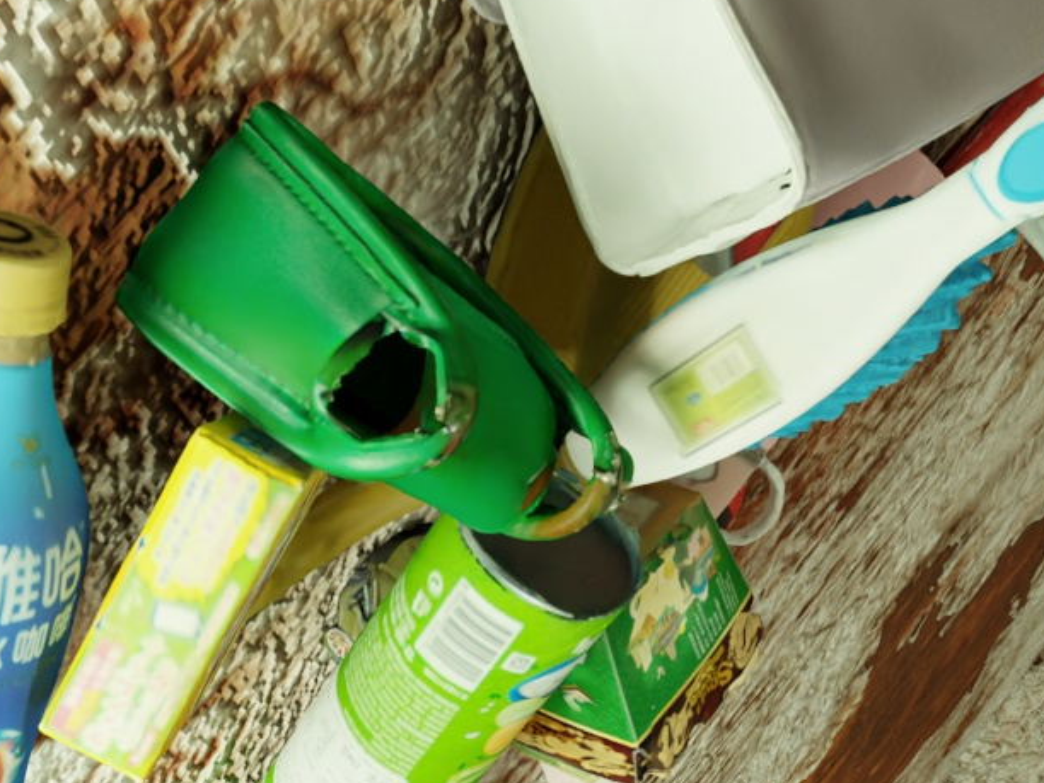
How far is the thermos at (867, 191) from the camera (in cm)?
72.4
